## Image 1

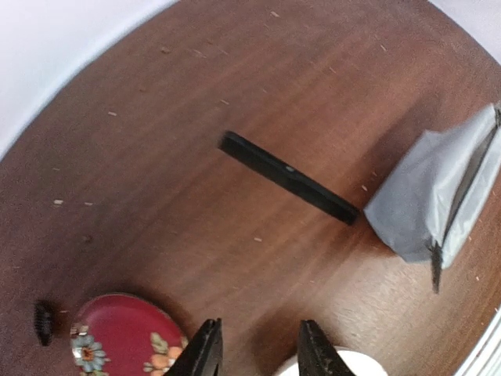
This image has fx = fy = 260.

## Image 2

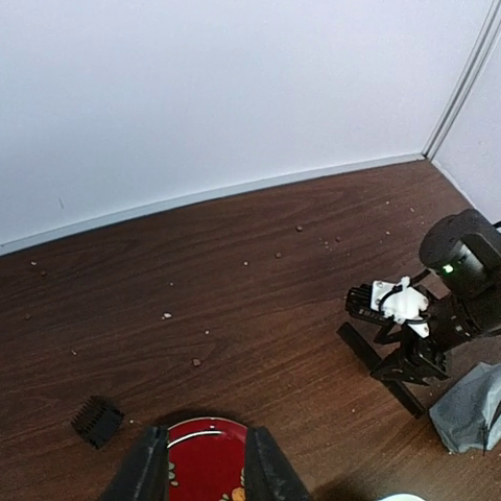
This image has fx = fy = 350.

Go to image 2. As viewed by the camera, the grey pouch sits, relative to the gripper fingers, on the right.
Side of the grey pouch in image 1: right.
